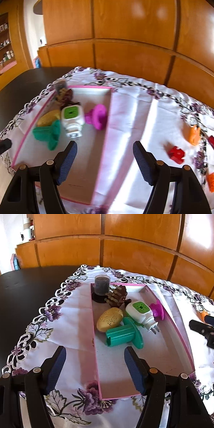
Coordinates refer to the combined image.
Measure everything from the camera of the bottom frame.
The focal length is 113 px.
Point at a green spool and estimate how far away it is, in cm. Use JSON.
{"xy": [123, 336], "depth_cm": 19.5}
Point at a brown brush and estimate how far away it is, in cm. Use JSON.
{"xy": [118, 298], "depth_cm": 25.6}
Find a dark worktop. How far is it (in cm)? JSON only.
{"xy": [4, 300], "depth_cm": 34.3}
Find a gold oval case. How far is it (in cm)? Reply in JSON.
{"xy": [109, 319], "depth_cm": 22.6}
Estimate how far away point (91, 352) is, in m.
0.208
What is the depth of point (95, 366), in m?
0.188
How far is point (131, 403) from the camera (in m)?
0.139
